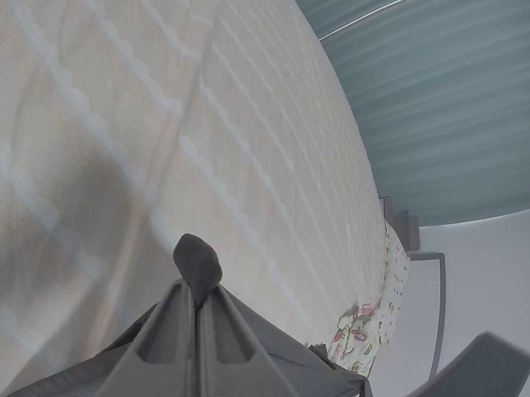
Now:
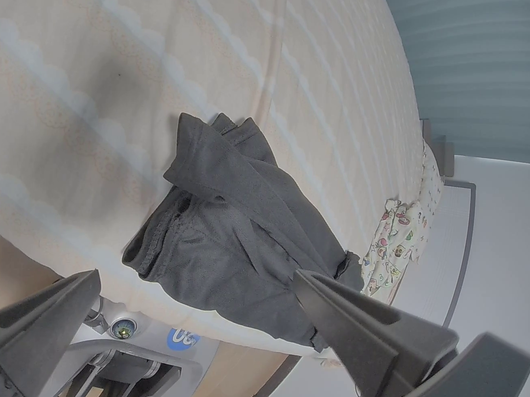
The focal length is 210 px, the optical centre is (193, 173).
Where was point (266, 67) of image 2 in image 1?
[117, 264]
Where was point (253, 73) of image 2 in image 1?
[92, 278]
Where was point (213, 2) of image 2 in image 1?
[39, 177]
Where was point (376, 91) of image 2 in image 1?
[324, 209]
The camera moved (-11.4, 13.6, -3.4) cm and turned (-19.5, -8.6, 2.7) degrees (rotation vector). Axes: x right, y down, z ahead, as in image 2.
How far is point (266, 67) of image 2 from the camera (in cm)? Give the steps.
In image 1: (117, 264)
Lens distortion: too large to triangulate
Depth ≈ 21.1 cm
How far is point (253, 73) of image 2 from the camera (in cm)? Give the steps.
In image 1: (92, 278)
Lens distortion: too large to triangulate
Depth ≈ 20.4 cm
